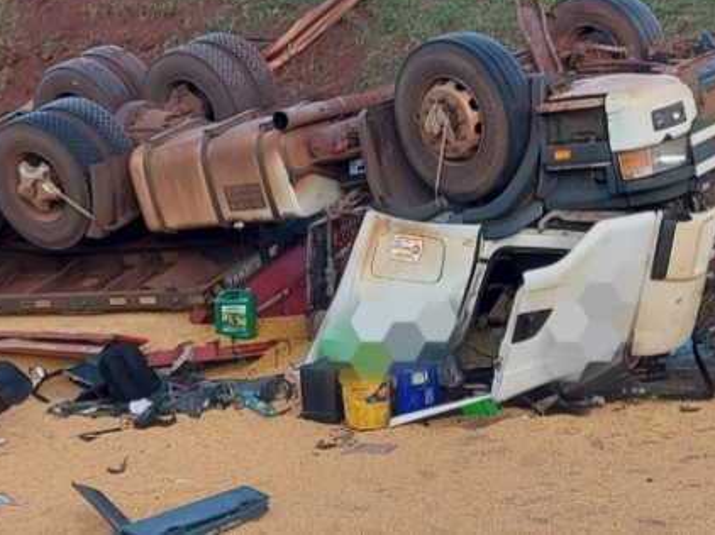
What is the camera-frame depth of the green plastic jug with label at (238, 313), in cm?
777.3
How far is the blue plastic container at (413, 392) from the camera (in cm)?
634.8
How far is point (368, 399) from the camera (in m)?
6.332
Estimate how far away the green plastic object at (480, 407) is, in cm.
623.0
